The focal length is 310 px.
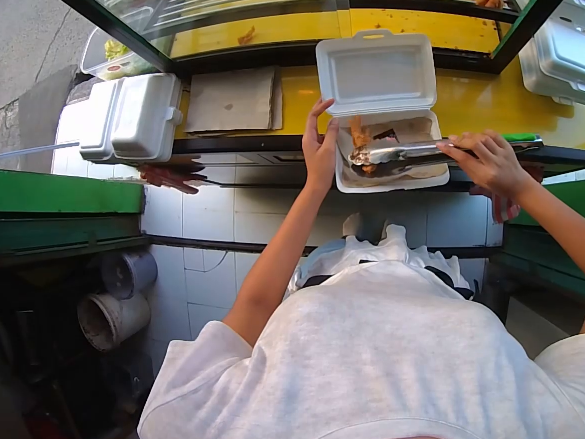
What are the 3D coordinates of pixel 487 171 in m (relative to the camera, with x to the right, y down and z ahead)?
(0.252, -0.059, 0.341)

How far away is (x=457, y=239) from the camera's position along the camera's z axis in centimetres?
122.5

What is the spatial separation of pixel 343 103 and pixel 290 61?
149 mm

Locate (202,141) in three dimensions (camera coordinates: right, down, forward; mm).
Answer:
(-185, -153, 595)

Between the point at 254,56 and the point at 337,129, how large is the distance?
0.238 m

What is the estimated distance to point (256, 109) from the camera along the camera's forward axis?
546 millimetres

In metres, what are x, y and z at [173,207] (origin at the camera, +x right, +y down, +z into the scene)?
(-0.624, -0.051, 1.529)

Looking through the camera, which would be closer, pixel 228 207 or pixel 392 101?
pixel 392 101

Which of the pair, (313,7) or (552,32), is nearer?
(552,32)

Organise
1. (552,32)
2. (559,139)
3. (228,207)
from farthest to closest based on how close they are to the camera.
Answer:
(228,207) > (559,139) > (552,32)

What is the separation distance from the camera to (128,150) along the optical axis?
0.548m

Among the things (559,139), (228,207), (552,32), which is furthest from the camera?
(228,207)

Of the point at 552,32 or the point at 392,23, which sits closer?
the point at 552,32

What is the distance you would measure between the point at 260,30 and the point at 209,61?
12.6cm

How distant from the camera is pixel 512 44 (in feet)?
1.115

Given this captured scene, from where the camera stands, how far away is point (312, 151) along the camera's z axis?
45.8 centimetres

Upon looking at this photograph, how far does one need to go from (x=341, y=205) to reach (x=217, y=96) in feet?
3.033

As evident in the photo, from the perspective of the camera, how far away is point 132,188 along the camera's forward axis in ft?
4.695

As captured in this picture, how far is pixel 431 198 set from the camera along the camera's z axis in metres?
1.242

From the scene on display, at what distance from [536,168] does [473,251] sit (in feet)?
2.808

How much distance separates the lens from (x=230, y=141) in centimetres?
58.2

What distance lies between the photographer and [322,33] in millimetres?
471

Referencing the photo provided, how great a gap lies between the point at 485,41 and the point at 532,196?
312 mm
